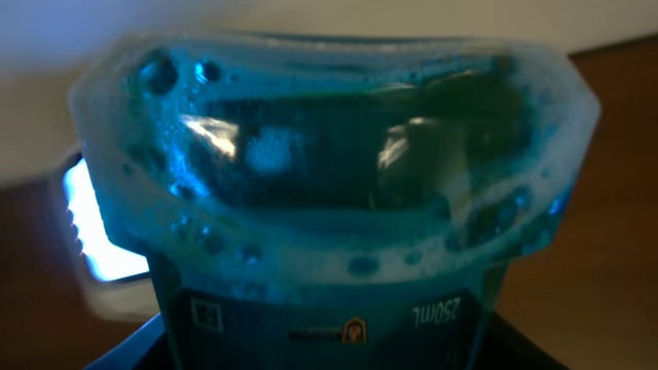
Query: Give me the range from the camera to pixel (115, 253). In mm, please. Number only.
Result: 194
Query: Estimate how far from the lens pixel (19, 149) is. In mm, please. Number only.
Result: 273
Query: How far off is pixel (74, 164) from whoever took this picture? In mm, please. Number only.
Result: 201
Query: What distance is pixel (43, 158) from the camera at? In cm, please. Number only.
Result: 28
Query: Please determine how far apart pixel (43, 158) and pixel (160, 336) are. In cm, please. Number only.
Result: 31
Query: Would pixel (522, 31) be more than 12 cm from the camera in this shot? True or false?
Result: true
